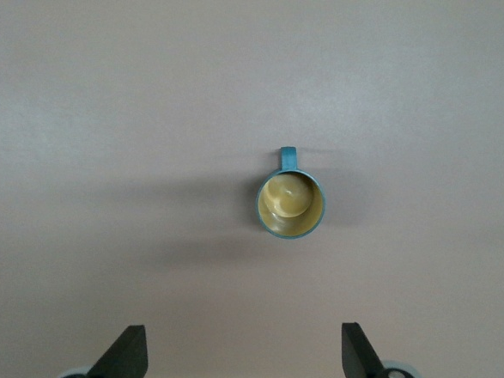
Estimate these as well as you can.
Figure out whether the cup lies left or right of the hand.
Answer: Right!
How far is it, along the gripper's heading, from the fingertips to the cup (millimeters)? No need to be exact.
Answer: 313 mm ahead.
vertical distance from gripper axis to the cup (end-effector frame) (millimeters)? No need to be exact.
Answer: A correction of 31 mm up.
